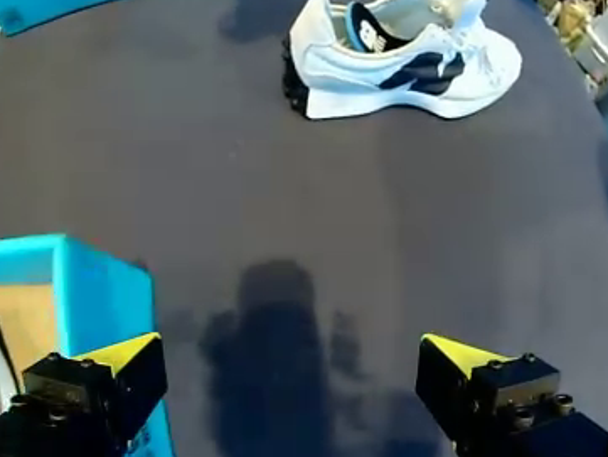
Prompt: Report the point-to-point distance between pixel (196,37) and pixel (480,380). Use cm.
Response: distance from pixel (196,37) to pixel (480,380) is roughly 44 cm

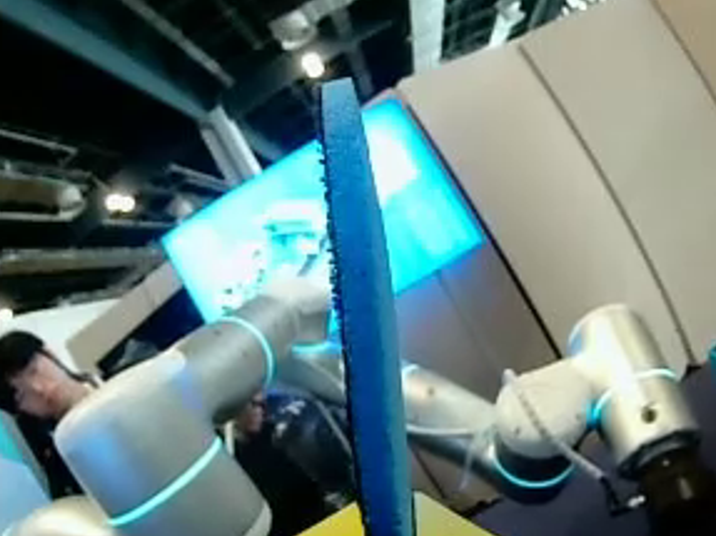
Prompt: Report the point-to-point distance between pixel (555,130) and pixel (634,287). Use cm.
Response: distance from pixel (555,130) to pixel (634,287) is roughly 78 cm

